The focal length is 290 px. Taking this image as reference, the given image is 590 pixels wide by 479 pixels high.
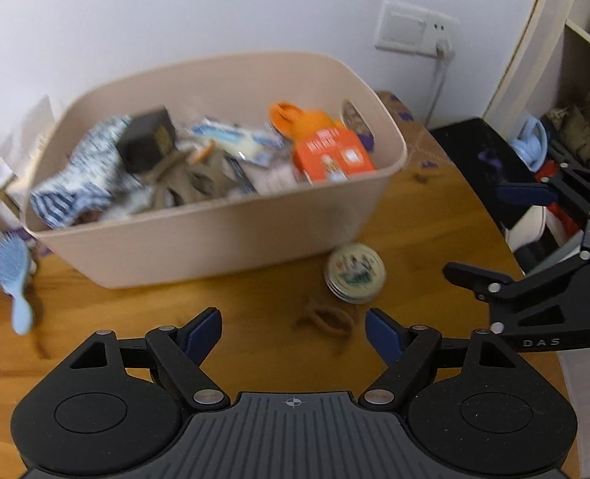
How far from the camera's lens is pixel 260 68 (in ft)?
0.899

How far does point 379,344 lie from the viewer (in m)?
0.119

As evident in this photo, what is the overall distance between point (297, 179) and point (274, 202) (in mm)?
66

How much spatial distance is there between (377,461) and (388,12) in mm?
493

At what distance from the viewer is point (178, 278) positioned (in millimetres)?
229

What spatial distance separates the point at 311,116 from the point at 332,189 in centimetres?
7.7

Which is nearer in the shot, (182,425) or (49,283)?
(182,425)

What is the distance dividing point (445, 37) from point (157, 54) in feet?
1.540

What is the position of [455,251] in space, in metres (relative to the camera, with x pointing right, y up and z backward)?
(0.180, -0.012, -0.288)

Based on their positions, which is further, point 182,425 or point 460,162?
point 460,162

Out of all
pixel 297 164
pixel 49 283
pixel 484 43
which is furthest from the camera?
pixel 484 43

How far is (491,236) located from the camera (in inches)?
11.98

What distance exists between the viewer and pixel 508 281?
13.0cm

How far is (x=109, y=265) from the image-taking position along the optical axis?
182 millimetres

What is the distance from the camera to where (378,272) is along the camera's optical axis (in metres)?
0.244

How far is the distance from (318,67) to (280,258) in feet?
0.691

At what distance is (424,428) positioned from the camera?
47mm

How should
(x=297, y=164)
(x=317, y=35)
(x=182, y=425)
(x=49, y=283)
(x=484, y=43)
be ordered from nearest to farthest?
(x=182, y=425) < (x=297, y=164) < (x=49, y=283) < (x=317, y=35) < (x=484, y=43)

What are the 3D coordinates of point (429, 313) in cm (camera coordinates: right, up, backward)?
(12.8, -7.0, -24.8)

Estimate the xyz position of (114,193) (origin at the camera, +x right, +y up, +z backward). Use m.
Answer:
(-0.121, 0.031, -0.165)

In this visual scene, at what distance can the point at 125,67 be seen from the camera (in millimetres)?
283

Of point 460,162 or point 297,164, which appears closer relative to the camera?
point 297,164

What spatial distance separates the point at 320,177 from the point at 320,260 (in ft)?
0.326
